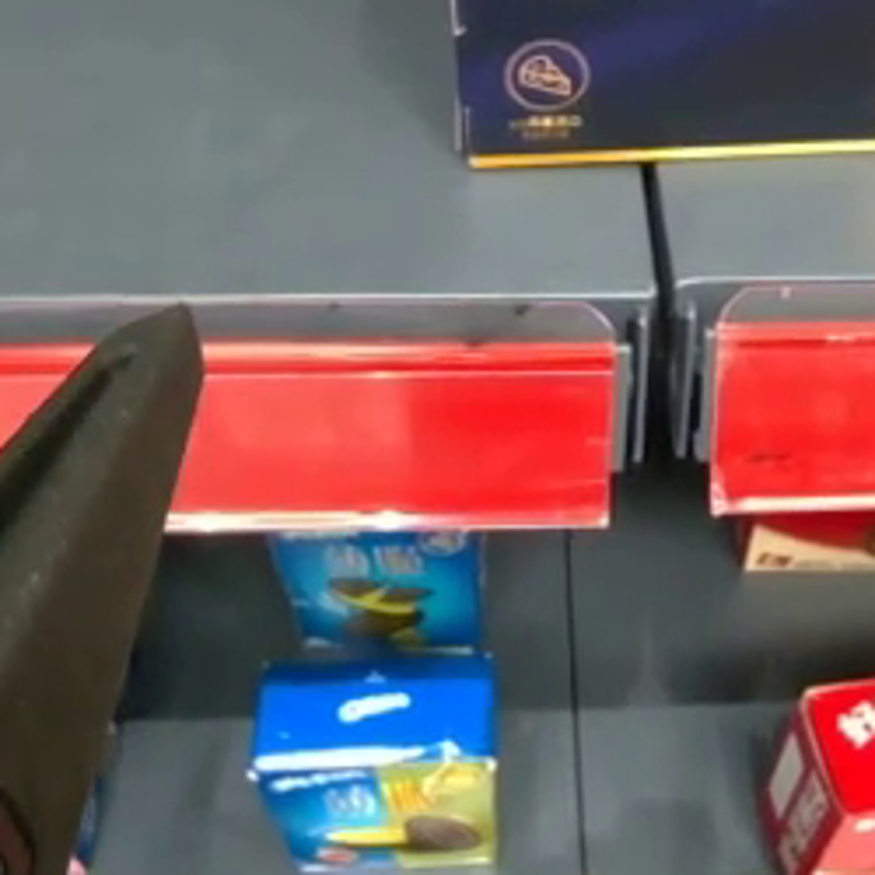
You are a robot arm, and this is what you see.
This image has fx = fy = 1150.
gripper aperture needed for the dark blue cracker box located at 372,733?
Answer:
9 centimeters
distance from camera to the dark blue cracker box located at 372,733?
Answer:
45 centimeters
